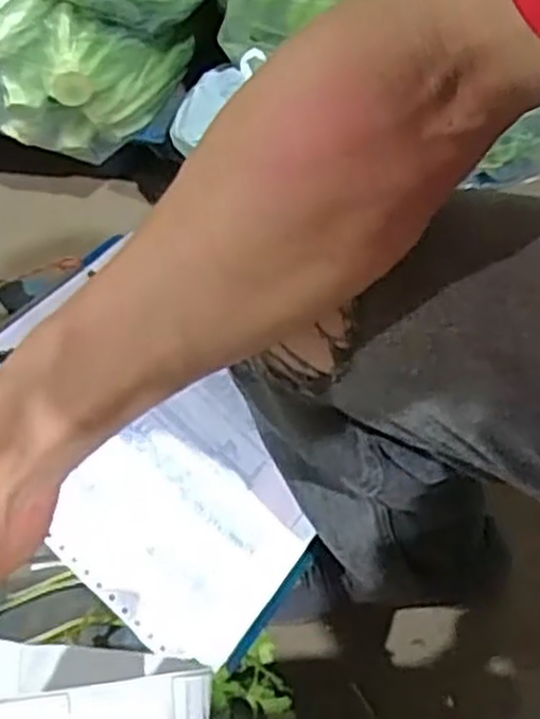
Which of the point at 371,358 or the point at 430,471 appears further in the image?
the point at 430,471

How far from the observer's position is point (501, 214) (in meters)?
0.390

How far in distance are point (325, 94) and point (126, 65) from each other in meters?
0.528

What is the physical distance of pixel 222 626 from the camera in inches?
24.36

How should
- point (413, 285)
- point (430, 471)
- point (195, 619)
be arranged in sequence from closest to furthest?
1. point (413, 285)
2. point (430, 471)
3. point (195, 619)

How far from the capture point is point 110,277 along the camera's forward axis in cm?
31.9

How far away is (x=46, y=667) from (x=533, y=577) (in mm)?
470

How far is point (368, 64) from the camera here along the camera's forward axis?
0.976ft

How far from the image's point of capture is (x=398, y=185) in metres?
0.311

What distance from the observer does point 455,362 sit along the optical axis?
14.36 inches

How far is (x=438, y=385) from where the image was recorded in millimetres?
368

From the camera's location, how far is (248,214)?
0.302m

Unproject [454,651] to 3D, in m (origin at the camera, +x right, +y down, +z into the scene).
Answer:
(0.162, 0.251, 0.755)

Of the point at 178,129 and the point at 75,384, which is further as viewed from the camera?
the point at 178,129

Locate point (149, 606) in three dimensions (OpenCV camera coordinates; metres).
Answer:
(-0.087, 0.174, 0.614)

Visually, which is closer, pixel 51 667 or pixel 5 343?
pixel 51 667

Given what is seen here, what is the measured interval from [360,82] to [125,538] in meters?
0.435

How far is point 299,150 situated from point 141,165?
0.740m

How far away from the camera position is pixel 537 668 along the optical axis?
748 millimetres

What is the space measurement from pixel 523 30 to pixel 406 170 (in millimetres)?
67

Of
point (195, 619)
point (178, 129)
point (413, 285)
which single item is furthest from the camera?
point (178, 129)

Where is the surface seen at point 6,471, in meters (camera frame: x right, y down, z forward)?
(-0.100, 0.041, 0.317)

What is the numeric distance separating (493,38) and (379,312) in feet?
0.402
